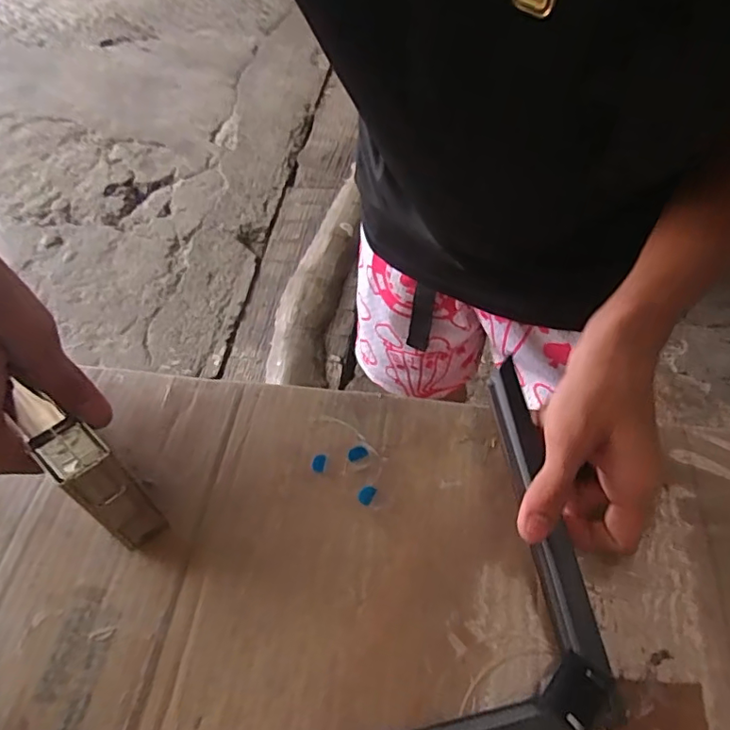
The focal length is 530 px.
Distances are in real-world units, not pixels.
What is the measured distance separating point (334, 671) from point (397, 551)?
0.225ft

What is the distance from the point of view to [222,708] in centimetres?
24.9

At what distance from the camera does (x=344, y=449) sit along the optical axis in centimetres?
33.2

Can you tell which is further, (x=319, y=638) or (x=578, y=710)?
(x=319, y=638)

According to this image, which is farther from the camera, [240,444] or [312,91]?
[312,91]

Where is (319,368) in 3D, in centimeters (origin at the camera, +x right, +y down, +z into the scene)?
(-10.4, 1.8, 137.1)

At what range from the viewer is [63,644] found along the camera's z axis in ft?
0.884

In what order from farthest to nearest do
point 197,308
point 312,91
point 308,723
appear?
point 312,91 > point 197,308 > point 308,723

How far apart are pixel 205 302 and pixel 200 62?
4.532ft

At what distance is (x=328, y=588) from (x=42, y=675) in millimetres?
138

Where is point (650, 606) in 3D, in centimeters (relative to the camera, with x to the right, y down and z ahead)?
(15.5, 13.1, 25.9)

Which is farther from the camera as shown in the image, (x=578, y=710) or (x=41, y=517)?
(x=41, y=517)

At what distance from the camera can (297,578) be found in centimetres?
28.8

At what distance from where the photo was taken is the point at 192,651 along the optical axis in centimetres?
26.7

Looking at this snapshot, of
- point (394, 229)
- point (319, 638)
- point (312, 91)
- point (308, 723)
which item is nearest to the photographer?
point (308, 723)

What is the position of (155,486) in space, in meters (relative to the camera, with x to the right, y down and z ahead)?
(-0.120, 0.073, 0.323)

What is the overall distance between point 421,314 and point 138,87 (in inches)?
88.16

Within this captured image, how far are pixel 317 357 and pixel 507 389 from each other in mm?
1096

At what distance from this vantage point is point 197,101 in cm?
225.2

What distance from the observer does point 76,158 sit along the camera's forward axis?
200.6cm

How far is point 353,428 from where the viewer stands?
0.341 meters

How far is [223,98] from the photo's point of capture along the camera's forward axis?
2.255m

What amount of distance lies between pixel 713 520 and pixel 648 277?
0.149 m
